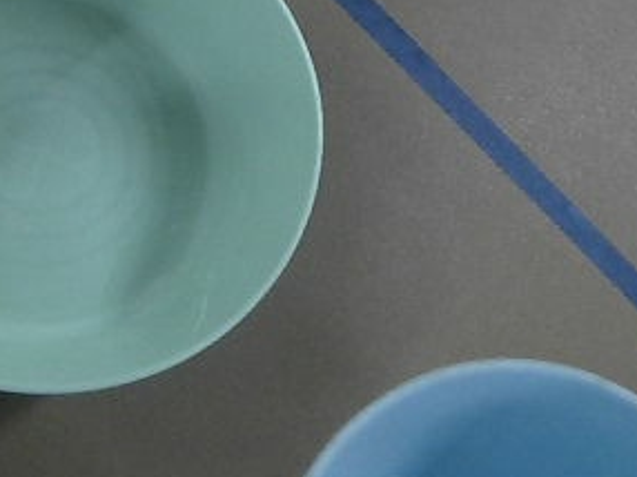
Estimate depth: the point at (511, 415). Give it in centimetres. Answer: 15.7 centimeters
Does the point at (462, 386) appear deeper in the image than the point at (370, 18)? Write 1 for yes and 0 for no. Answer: 0
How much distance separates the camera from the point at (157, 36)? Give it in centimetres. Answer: 27.9 centimeters
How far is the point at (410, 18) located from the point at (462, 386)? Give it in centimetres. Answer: 19.0 centimeters
